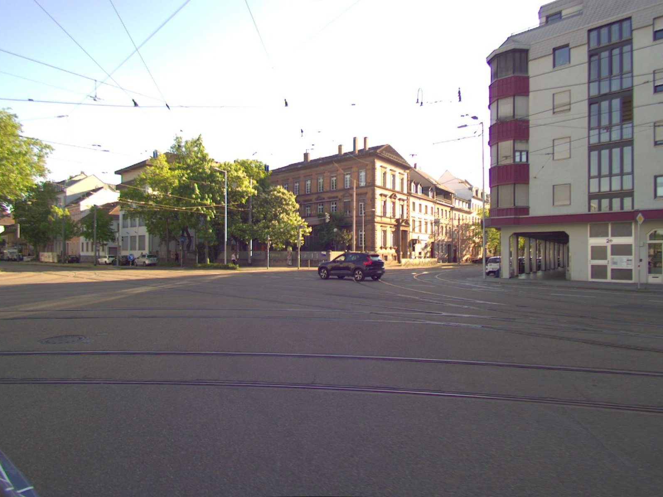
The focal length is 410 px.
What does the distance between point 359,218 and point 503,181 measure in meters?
33.0

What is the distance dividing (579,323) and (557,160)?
20.0 meters

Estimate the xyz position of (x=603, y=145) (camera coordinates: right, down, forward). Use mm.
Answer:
(15575, -5749, 24116)

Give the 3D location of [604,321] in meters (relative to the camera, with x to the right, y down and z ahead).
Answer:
(5.85, 1.53, 9.05)

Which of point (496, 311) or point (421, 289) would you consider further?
point (421, 289)

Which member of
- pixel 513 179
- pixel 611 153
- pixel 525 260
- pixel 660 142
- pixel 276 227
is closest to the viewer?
pixel 660 142

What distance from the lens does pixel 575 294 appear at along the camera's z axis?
1544 centimetres

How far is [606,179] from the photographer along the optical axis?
26.4 m

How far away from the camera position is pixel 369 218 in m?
58.3

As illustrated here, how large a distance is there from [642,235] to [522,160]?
7746 millimetres

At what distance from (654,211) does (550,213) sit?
487 centimetres

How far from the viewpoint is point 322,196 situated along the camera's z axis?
64401 mm

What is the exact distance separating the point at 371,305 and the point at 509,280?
14103 millimetres

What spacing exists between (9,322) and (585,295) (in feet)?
55.4

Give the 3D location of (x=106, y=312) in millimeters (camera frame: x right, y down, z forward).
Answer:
(-5490, 1511, 9915)

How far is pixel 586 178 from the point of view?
24.6 m

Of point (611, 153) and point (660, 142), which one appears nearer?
point (660, 142)

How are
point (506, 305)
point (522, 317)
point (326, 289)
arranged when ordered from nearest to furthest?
point (522, 317) → point (506, 305) → point (326, 289)

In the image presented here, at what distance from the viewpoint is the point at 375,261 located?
22.8 meters

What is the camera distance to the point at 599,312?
1046 cm

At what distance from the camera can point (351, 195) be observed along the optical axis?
6044cm

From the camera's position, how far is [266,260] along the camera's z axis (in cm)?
4816

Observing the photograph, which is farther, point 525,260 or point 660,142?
point 525,260
